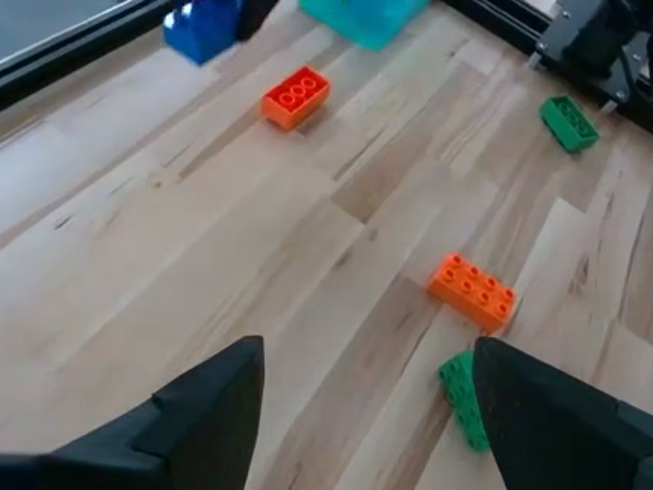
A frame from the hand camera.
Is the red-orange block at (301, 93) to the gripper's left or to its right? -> left
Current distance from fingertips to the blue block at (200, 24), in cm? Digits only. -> 28.9
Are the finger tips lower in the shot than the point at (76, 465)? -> no
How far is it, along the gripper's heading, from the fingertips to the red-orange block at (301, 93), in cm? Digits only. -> 36.6
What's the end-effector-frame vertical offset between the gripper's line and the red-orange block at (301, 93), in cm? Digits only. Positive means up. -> 6.0
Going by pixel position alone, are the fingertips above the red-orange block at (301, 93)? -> no
